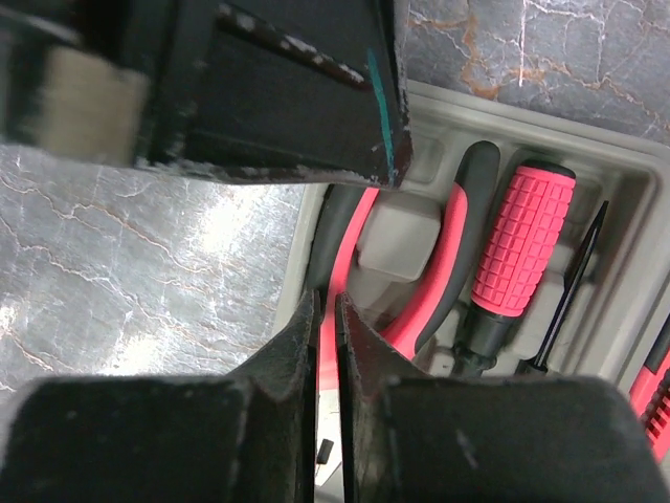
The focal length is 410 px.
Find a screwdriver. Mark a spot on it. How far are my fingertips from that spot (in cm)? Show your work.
Where the fingertips would meet: pixel (327, 301), depth ≈ 14.9 cm
Screwdriver: pixel (538, 196), depth ≈ 13.7 cm
Ahead = object depth - fingertip depth = 13.7 - 14.9 = -1.2 cm
Right of the fingertips ≈ 7.1 cm
Down from the fingertips ≈ -3.7 cm
Distance = √(ahead² + right² + down²) = √((-1.2)² + 7.1² + (-3.7)²) = 8.1 cm
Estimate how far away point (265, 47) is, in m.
0.07
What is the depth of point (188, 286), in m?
0.19
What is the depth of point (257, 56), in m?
0.07
